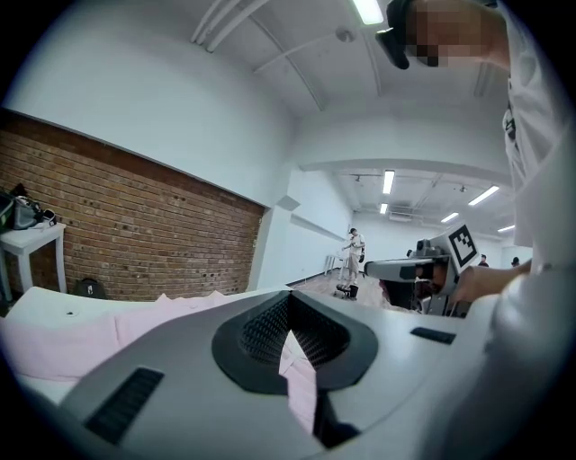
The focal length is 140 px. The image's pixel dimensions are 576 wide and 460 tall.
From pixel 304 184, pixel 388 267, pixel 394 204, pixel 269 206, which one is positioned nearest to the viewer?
pixel 388 267

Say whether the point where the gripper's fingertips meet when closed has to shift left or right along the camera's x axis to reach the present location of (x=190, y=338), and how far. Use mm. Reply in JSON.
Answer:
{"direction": "left", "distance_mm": 54}

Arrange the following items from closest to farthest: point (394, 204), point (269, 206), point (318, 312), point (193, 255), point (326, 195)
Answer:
point (318, 312) < point (193, 255) < point (269, 206) < point (326, 195) < point (394, 204)

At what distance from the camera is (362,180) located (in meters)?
3.627

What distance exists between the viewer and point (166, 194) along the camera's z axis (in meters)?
0.955

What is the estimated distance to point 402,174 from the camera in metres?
2.701

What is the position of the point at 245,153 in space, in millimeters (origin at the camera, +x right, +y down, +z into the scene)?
(-500, -844, 1423)

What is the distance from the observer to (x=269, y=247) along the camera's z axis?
1.894 m

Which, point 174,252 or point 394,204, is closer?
point 174,252

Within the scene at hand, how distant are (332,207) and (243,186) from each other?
3.083 metres

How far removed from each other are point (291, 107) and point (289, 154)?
84.2 cm

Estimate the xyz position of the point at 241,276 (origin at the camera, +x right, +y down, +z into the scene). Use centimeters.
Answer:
(-66.0, 70.9, 179.3)

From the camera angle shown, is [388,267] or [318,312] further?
[388,267]

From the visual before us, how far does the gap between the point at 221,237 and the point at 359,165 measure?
1918 mm

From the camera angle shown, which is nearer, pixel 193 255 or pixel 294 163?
pixel 193 255

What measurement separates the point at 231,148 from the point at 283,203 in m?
0.989

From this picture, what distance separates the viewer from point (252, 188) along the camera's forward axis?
5.238 ft

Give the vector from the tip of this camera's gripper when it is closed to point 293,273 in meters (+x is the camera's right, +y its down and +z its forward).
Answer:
(0.110, 1.020, 2.849)

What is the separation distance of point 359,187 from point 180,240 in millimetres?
4758

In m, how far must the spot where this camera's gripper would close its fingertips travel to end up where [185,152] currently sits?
1.403

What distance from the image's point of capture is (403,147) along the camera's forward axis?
1124mm

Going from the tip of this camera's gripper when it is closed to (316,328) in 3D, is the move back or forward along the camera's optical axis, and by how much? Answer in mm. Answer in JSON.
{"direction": "back", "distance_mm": 43}

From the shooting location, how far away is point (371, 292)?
332.9cm

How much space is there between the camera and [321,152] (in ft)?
5.629

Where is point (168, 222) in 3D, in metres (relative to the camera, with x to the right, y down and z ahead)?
(-1.096, -0.033, 1.009)

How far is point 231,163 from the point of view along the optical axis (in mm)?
1317

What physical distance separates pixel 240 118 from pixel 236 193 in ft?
2.920
